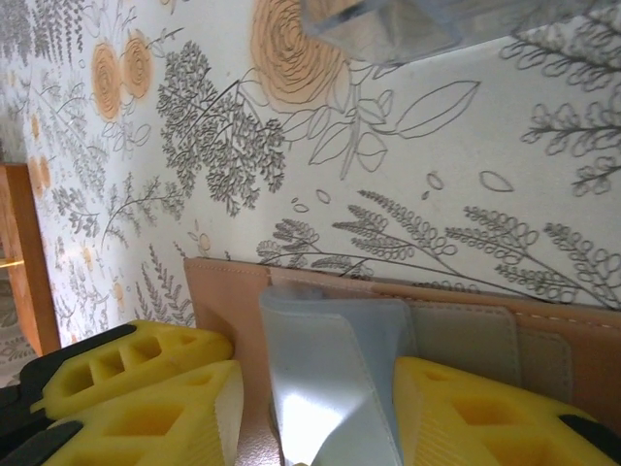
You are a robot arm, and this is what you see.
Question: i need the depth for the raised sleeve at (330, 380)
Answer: 11.5 centimeters.

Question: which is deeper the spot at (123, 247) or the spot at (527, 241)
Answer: The spot at (123, 247).

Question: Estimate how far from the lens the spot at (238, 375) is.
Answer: 8.9 centimeters.

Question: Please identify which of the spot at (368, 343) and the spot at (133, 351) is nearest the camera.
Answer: The spot at (368, 343).

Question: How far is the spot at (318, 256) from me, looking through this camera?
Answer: 11.6 centimeters.

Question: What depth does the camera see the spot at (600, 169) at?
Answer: 6.5 centimeters.

